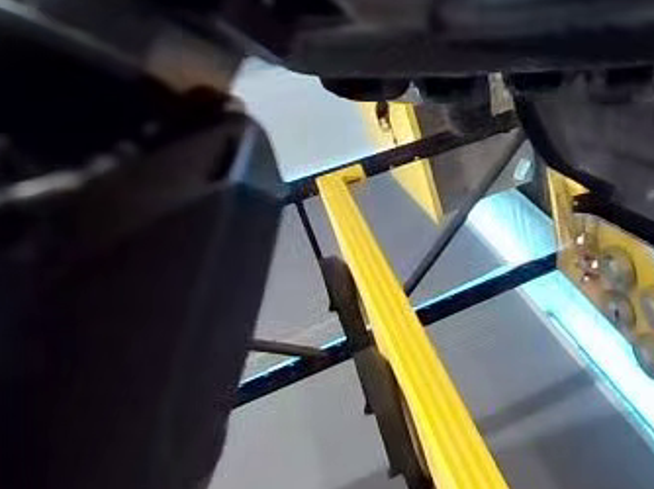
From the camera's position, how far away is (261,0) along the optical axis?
0.207 feet

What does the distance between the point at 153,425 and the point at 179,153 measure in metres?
0.029

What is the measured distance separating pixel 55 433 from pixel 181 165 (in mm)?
25

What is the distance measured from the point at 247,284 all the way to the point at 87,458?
0.076ft

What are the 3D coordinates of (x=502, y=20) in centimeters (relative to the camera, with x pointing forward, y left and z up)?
(6.0, -1.9, 2.4)

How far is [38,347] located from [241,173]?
25mm

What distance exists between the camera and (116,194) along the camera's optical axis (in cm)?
5.4

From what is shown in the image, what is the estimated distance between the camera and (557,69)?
77 mm

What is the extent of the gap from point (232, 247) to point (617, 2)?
0.049m

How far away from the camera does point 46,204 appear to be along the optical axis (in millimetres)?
49

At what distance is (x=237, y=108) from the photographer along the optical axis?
0.220 feet

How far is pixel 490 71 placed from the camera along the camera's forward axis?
7.7cm

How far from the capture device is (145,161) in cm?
5.5

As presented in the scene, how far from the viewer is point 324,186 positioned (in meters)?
1.098

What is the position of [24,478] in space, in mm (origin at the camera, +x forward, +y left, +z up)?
(55, 24, -19)

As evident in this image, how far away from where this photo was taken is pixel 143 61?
6.2 cm

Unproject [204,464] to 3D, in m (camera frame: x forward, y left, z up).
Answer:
(0.079, 0.014, -0.027)
